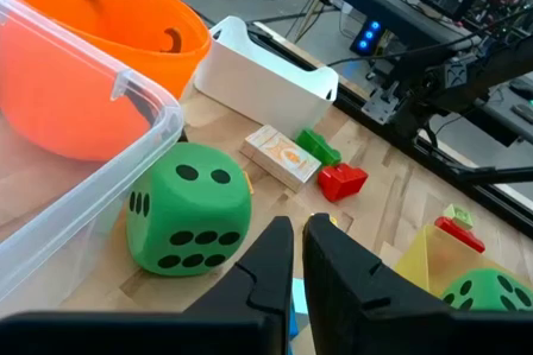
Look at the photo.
<question>How far does the arm still need to advance before the fingertips are even with the green die located at <189, 205>? No need to be exact.</question>
<answer>14 cm.</answer>
<question>Quick one: lateral offset from the jaws to the green die located at <189, 205>? No need to be exact.</question>
<answer>Left by 6 cm.</answer>
